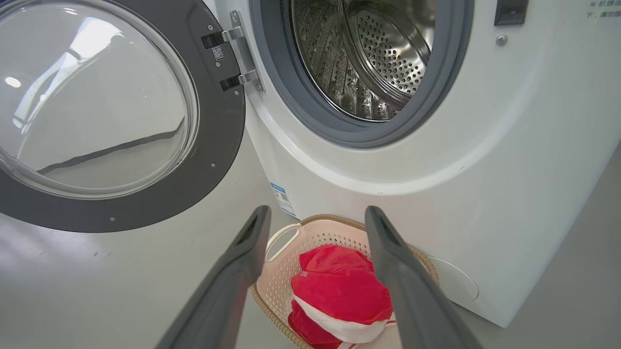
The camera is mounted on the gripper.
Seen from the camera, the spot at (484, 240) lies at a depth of 291 mm.
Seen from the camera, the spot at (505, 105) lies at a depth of 214 mm.
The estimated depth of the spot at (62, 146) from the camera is 320 mm.
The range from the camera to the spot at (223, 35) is 397 mm.
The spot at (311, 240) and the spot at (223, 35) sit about 420 mm from each other.
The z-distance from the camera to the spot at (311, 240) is 506 mm.
